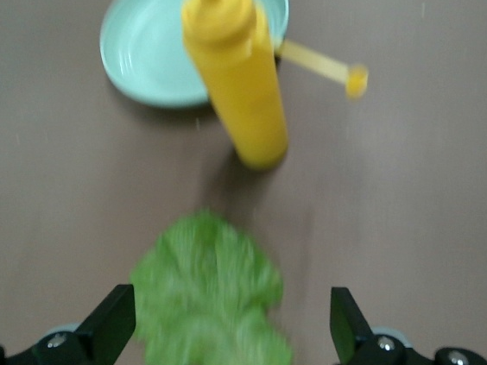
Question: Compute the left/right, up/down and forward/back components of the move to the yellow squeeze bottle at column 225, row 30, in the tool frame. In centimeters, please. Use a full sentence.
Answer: Using the gripper's own axes, the move from the fingertips to the yellow squeeze bottle at column 225, row 30 is 0.4 cm to the left, 12.7 cm up and 1.0 cm forward.

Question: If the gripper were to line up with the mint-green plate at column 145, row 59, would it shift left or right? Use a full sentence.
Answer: Compared with the jaws, the mint-green plate at column 145, row 59 is off to the left.

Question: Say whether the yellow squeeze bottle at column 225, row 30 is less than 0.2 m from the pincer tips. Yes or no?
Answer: Yes.

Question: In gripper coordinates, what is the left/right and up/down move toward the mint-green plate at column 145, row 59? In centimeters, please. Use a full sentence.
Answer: To center the mint-green plate at column 145, row 59 on the tool axis, the gripper moves 10.6 cm to the left and 15.7 cm up.

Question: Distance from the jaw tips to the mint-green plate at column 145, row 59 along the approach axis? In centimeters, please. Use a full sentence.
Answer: To be level with the mint-green plate at column 145, row 59, the gripper must still advance 20.9 cm.

